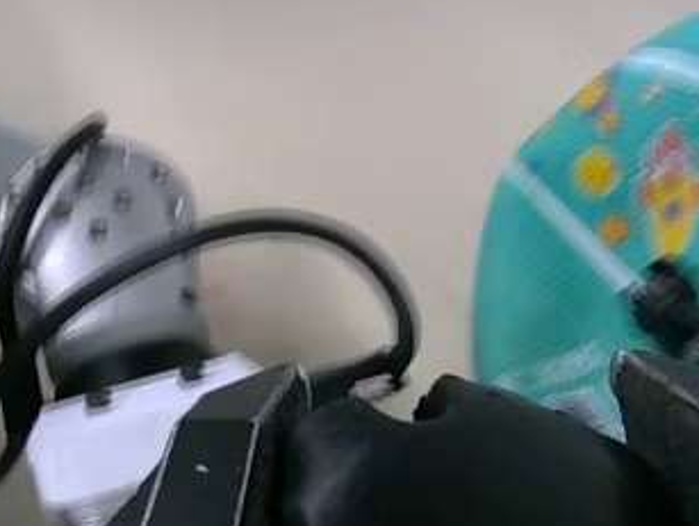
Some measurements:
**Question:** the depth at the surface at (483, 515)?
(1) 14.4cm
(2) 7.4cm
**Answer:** 2

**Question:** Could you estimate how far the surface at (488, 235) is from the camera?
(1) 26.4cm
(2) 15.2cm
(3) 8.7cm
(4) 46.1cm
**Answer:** 1

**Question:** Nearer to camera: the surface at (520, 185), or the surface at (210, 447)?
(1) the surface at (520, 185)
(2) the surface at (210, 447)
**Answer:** 2

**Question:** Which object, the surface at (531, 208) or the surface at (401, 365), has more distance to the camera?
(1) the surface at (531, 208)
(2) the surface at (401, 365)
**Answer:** 1

